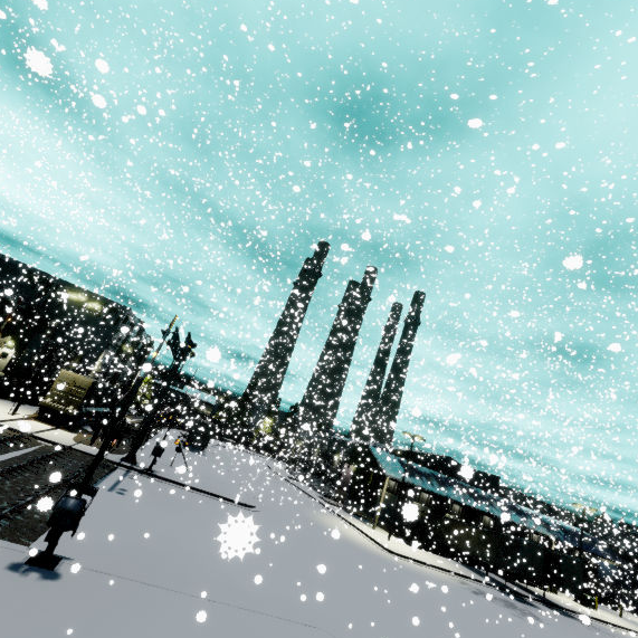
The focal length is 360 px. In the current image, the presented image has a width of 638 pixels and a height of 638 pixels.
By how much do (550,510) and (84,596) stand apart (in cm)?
7517

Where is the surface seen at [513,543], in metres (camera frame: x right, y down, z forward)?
(16.84, 19.55, 30.77)

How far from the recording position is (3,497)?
12.5 meters

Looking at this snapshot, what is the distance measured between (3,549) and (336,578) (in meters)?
14.2

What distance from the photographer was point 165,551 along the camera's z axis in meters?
13.3

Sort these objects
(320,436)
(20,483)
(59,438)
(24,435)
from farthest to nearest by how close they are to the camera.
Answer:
(320,436), (59,438), (24,435), (20,483)

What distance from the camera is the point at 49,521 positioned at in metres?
9.00

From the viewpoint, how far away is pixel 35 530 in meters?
11.2

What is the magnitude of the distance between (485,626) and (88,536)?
66.3ft

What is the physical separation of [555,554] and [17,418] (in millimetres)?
45357

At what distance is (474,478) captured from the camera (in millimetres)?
47980

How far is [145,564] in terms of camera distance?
462 inches

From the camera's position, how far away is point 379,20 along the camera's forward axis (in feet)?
29.7

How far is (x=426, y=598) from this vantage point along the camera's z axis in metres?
19.9

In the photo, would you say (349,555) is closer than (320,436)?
Yes

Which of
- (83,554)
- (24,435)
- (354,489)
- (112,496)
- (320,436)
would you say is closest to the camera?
(83,554)

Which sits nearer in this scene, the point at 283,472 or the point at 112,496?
the point at 112,496

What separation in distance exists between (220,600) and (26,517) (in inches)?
275

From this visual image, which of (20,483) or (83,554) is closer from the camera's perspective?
(83,554)

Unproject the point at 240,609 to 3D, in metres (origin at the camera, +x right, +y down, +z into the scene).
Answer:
(-2.34, 8.73, 10.57)

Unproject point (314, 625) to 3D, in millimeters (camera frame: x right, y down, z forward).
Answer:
(-141, 9797, 11259)

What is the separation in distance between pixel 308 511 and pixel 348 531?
4.52 meters

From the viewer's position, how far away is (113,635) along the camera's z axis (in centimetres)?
754
